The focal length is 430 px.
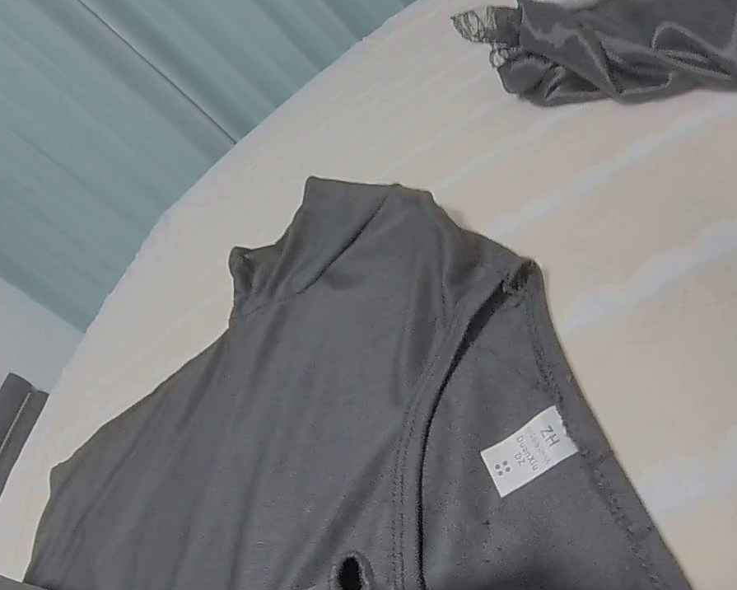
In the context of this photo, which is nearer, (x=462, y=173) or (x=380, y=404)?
(x=380, y=404)

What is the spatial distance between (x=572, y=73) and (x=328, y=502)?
0.29 m

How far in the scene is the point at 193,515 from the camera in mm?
224

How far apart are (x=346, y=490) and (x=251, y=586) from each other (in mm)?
66

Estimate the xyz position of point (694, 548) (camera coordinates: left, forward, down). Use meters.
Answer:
(-0.092, 0.088, 0.065)

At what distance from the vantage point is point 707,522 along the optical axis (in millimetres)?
90

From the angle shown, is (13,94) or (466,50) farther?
(13,94)

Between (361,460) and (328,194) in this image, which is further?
(328,194)

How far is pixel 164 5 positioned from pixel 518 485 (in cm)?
174.7

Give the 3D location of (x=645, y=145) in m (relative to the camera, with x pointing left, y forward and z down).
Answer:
(-0.143, 0.200, -0.081)

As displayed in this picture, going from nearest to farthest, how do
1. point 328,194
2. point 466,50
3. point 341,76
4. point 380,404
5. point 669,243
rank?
point 669,243 → point 380,404 → point 328,194 → point 466,50 → point 341,76

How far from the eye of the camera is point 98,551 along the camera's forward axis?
0.27 meters

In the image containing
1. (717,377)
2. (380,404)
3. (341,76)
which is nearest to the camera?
(717,377)

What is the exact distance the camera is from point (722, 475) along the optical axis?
0.315 ft

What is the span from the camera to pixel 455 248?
0.697 ft

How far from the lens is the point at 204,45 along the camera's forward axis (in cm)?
138.0

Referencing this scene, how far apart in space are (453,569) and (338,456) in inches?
3.18

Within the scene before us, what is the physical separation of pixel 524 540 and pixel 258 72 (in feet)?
5.47

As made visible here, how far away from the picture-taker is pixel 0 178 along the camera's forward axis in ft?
5.33

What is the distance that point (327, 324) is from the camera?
0.876ft

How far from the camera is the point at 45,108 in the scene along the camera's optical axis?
57.58 inches

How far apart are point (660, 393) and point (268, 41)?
161.9 cm

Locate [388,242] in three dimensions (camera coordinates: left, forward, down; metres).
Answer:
(-0.012, 0.267, -0.032)
